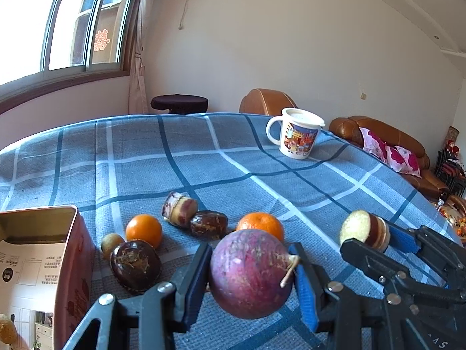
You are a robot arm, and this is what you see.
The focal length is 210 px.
To tow the dark brown fruit at pixel (x=135, y=265) farther from the round purple fruit at pixel (x=249, y=273), which way should the robot drag it, left or right?
Answer: left
After the wrist spins the camera 180 degrees about its viewing axis, where does the dark brown fruit at pixel (x=135, y=265) appear, right or left?
Answer: right
If the robot must push one through a tight opening, which is the riskier choice, the round purple fruit at pixel (x=249, y=273) or the lidded printed mug?
Answer: the lidded printed mug
If you moved each item into the custom-cut foam slot meant for the other, which would refuse to go in, the lidded printed mug or the round purple fruit at pixel (x=249, y=273)?
Answer: the lidded printed mug
For which would a laser rangefinder at the camera measure a longer light flight time: the lidded printed mug or the round purple fruit at pixel (x=249, y=273)?
Answer: the lidded printed mug
If a grayscale depth render shows close things white and distant things black, which would be blacker, the lidded printed mug or the dark brown fruit at pixel (x=135, y=265)?
Answer: the lidded printed mug
